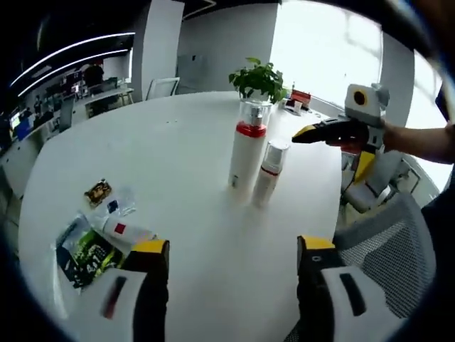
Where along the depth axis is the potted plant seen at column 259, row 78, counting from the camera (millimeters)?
780
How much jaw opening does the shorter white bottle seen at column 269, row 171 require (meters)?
0.029
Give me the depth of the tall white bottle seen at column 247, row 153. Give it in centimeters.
22.1
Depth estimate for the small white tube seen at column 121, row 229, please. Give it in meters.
0.152
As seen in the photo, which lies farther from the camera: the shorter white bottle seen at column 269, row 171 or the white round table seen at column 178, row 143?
white round table
